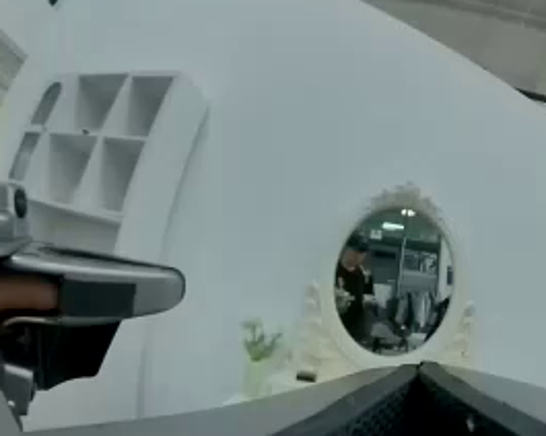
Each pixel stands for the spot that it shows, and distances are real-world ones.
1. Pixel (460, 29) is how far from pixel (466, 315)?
521 cm
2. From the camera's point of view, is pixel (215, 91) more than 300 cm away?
No
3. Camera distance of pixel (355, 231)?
114 cm
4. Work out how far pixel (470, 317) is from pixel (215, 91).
149 cm
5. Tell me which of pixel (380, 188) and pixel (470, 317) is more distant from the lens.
Pixel (380, 188)
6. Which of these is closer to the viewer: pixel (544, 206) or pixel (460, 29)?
Pixel (544, 206)
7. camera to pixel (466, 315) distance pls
91 cm
